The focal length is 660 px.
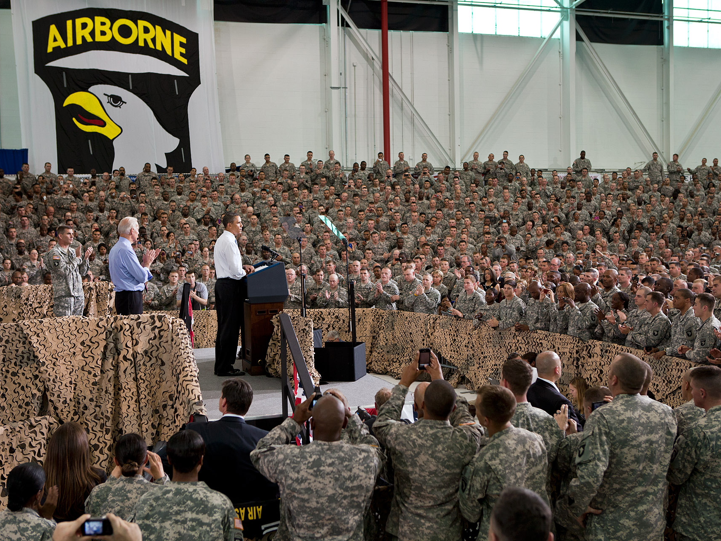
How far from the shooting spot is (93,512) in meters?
2.88

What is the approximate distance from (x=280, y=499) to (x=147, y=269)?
3.27 metres

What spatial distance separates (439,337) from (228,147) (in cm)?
1196

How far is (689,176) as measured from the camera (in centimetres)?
2143

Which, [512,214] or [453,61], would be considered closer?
[512,214]

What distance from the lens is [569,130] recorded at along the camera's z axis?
2120 cm

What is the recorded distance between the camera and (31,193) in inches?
550

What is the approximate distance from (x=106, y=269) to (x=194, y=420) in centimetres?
876

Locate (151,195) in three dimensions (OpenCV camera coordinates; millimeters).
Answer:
(-4690, -1668, 14674)

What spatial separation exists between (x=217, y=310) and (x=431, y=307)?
433cm

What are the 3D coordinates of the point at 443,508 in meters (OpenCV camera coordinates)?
(0.37, 1.06, 2.93)

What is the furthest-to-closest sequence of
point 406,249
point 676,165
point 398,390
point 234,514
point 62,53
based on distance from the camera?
point 676,165 > point 62,53 > point 406,249 > point 398,390 > point 234,514

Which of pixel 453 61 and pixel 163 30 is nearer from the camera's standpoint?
pixel 163 30

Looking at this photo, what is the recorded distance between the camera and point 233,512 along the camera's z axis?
103 inches

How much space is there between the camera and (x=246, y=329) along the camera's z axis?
254 inches

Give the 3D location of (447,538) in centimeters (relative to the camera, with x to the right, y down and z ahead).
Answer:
(39, 119, 293)

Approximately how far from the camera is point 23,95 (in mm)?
15769

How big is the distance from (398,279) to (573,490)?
8.48 meters

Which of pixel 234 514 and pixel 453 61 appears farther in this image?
pixel 453 61

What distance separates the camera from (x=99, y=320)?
4.15 m

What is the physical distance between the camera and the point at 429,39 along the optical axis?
20.4 metres

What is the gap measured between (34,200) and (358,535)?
1332 centimetres

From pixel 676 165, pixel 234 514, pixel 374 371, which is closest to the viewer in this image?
pixel 234 514
